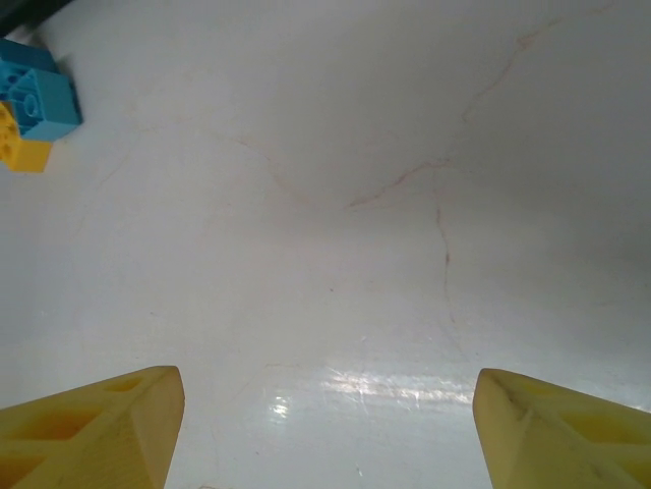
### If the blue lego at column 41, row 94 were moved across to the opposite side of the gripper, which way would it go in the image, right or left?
Right.

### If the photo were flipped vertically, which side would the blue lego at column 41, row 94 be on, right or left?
Left.

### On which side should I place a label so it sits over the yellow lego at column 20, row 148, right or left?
Left.

